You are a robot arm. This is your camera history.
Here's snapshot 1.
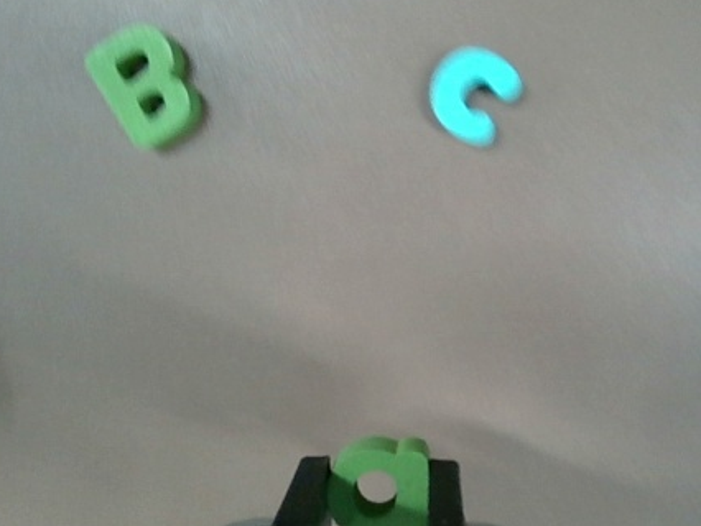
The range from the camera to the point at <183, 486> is 213 millimeters.
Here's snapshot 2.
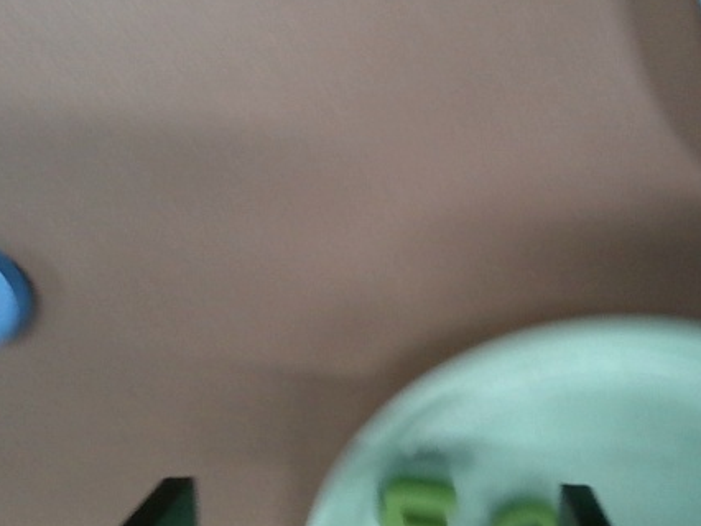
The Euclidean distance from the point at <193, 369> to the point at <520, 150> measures 127 millimeters.
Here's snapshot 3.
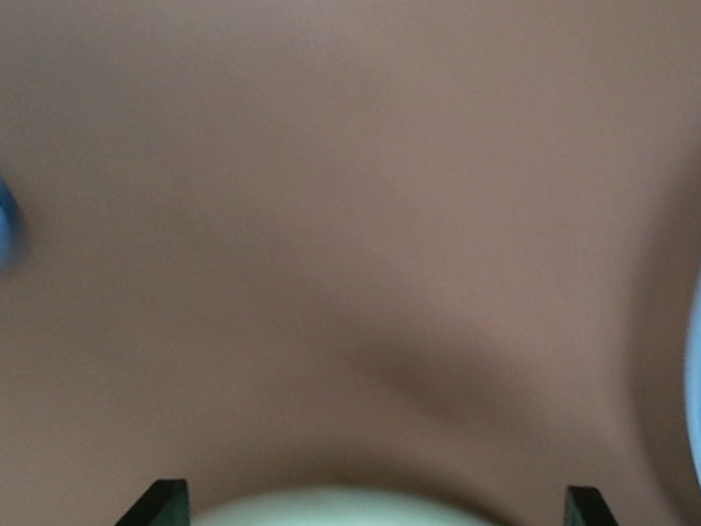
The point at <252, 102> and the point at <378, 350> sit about 86 millimeters from each other.
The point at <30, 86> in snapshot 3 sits 217 millimeters from the camera.
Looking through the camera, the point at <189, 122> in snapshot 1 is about 191 millimeters away.
